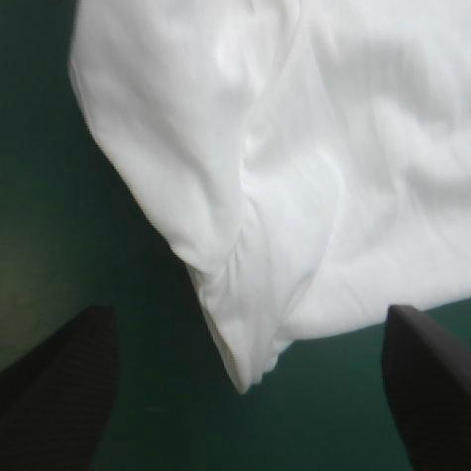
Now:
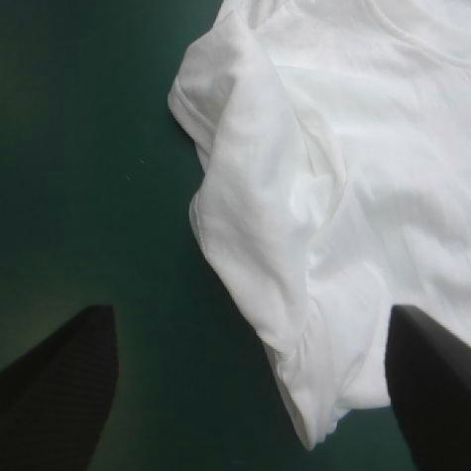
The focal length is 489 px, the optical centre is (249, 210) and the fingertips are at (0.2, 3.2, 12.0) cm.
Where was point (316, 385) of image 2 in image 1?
[251, 314]
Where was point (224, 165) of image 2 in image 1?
out of view
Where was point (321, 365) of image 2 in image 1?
[257, 288]
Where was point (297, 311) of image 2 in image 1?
[227, 216]
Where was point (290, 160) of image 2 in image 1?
out of view
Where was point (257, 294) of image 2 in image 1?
[170, 192]
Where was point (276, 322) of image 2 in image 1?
[197, 232]
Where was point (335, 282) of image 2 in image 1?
[279, 176]
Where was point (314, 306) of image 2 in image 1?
[251, 210]
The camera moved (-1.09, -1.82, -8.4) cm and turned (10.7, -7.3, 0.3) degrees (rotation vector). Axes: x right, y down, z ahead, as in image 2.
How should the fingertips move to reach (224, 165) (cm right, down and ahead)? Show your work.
In image 1: out of view, so can't triangulate
Depth by eye: about 26.0 cm
Right of the camera = (x - centre x) * depth / focal length = (224 - 249) * 26.0 / 489 = -1.3 cm
Down from the camera = (y - centre y) * depth / focal length = (165 - 210) * 26.0 / 489 = -2.4 cm
Offset = (right, down, depth) - fingertips = (-1.3, -2.4, 26.0) - (0.2, 3.2, 12.0) = (-1.5, -5.6, 14.0) cm
Would the fingertips close on that exact spot? no
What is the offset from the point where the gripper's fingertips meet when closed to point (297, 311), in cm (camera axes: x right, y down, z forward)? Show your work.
In image 1: (227, 216)
Lens distortion: small
Corrected for the turn = (227, 216) rotated by (-10.7, 7.3, -0.3) degrees = (290, 309)
Disparity in x = 290 - 297 = -7 px, too small to triangulate
Depth by eye: about 25.7 cm
Right of the camera = (x - centre x) * depth / focal length = (297 - 249) * 25.7 / 489 = 2.5 cm
Down from the camera = (y - centre y) * depth / focal length = (311 - 210) * 25.7 / 489 = 5.3 cm
Offset = (right, down, depth) - fingertips = (2.5, 5.3, 25.7) - (0.2, 3.2, 12.0) = (2.3, 2.1, 13.7) cm
Would the fingertips close on that exact spot? no
